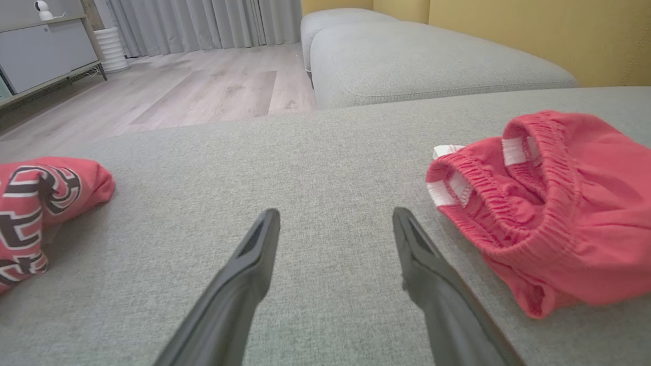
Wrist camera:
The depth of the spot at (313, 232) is 19.1 cm.
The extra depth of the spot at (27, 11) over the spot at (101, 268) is 187.0 cm.
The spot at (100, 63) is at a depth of 238.8 cm.
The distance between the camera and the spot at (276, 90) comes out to 179.8 cm.
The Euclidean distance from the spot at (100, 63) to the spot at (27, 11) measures 54.5 cm.
